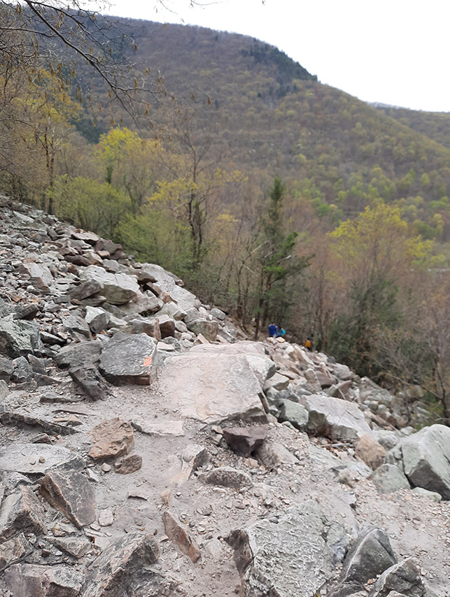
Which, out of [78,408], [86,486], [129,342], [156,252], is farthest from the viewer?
[156,252]

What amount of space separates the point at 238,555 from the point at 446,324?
32.4ft

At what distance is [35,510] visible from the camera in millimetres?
1984

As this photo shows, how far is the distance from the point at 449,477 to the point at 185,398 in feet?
9.27

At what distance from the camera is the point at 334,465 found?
3482 mm

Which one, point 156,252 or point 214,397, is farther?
point 156,252

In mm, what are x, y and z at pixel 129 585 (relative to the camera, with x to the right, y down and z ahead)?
(-450, 1359, 1750)

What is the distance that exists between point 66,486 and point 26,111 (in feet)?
35.6

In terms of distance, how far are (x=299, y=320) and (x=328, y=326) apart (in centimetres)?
142

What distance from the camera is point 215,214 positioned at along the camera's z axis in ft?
51.8

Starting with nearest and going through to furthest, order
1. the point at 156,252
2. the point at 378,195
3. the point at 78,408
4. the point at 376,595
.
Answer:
the point at 376,595
the point at 78,408
the point at 156,252
the point at 378,195

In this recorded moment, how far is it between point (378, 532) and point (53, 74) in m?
3.72

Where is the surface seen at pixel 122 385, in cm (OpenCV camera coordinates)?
(-107, 92, 389)

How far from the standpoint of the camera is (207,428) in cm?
338

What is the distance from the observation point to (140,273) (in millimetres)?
8328

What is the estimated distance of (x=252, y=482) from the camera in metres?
2.80

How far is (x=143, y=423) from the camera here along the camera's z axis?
10.7ft

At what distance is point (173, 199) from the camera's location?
588 inches

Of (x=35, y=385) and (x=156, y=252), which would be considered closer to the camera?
(x=35, y=385)

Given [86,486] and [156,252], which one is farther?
[156,252]

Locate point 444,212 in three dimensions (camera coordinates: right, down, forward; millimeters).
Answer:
(27436, -10704, 46188)

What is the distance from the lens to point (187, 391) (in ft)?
12.9

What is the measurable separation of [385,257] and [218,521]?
57.9 feet
